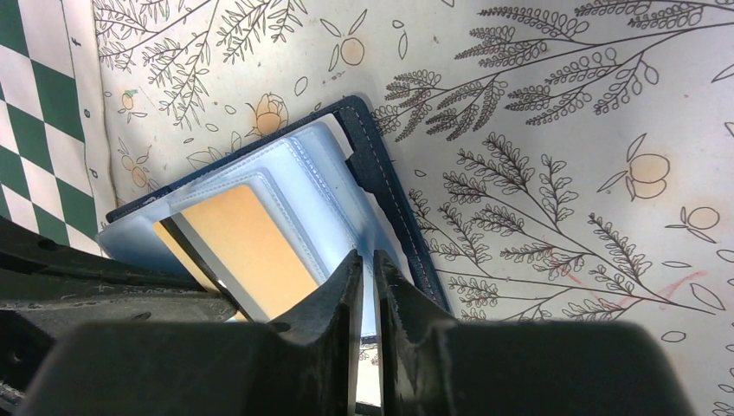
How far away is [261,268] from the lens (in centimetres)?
16.6

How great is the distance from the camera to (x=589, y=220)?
11.8 centimetres

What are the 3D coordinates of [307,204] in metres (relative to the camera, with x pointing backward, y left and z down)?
(-0.150, 0.025, -0.003)

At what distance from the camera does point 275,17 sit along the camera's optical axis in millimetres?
137

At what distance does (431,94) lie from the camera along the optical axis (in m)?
0.124

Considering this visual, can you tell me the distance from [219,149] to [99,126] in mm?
85

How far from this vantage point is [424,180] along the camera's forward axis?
5.38 inches

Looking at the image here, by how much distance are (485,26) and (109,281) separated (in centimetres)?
17.6

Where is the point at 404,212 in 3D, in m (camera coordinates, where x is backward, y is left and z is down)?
(-0.144, -0.013, 0.000)

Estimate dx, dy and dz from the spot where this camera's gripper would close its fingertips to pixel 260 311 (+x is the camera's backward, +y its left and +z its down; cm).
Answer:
(-3.0, 5.2, 2.9)

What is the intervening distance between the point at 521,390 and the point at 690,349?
0.429ft

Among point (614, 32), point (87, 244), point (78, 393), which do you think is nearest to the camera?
point (78, 393)

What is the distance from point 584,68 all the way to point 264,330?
109 mm

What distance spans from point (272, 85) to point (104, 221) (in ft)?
0.557

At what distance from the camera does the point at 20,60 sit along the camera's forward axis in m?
0.212

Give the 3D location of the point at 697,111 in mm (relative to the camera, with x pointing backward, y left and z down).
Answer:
(-97, -85, -26)

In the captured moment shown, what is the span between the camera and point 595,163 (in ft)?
0.365

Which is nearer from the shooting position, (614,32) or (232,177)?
(614,32)

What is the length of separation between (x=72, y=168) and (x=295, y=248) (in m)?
0.176

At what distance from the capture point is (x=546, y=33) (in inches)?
4.11

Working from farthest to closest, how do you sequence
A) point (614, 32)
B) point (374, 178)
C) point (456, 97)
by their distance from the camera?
1. point (374, 178)
2. point (456, 97)
3. point (614, 32)

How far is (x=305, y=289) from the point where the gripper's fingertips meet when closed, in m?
0.037

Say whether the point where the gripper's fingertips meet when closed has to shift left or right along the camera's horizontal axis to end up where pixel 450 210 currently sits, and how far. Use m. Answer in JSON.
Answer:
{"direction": "right", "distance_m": 0.030}

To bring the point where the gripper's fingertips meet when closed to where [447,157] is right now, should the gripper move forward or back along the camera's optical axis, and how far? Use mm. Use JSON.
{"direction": "back", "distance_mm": 20}

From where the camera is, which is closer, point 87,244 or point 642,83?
point 642,83

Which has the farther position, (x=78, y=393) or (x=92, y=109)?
(x=92, y=109)

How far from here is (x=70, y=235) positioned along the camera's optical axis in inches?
10.46
